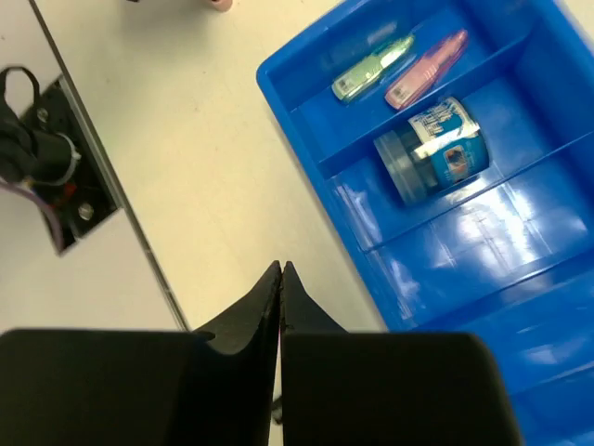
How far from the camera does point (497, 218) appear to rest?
0.312 metres

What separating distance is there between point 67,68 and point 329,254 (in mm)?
433

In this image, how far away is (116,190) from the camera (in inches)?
17.63

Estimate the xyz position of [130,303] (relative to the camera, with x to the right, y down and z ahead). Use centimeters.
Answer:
(-20.0, 9.0, 43.4)

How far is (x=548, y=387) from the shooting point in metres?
0.289

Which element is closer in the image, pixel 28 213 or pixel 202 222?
pixel 202 222

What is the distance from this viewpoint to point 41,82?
492mm

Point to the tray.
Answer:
(343, 205)

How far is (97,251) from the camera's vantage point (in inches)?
17.81

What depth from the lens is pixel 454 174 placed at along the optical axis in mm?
276

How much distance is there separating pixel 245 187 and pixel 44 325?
34.6cm

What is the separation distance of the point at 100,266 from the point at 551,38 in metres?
0.497

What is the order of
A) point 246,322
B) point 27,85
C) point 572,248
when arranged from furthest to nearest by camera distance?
point 27,85 > point 572,248 > point 246,322

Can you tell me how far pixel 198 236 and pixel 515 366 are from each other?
333 mm

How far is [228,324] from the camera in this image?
83 mm

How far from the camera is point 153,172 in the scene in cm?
43.2

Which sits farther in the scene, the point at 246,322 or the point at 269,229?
the point at 269,229

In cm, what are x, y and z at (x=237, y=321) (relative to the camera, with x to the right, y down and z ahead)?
(-1.4, 2.2, 8.6)
